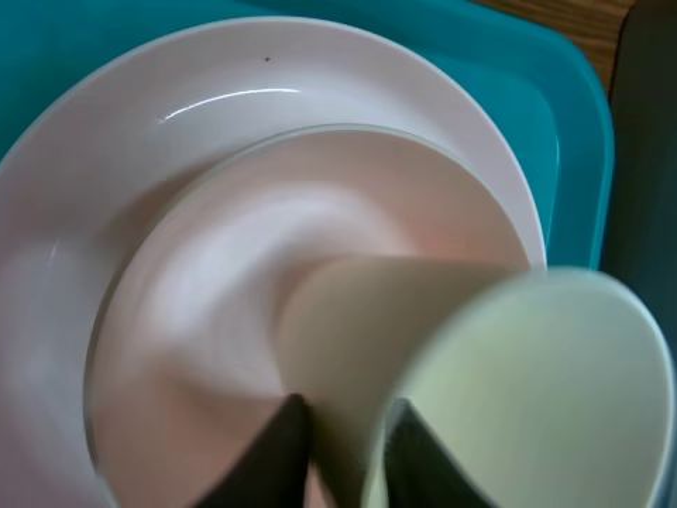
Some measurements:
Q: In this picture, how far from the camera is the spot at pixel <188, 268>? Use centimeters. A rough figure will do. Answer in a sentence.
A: From where the picture was taken, the spot at pixel <188, 268> is about 14 cm away.
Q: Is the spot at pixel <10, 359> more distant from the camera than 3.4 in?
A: yep
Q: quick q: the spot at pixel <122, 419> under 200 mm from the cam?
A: yep
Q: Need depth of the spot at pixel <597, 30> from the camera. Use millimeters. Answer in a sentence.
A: The spot at pixel <597, 30> has a depth from the camera of 204 mm.
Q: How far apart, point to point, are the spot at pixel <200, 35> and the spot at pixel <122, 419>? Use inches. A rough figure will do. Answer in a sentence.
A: The actual distance between the spot at pixel <200, 35> and the spot at pixel <122, 419> is close to 4 in.
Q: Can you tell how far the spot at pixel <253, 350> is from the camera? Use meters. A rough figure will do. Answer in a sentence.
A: The spot at pixel <253, 350> is at a depth of 0.15 m.
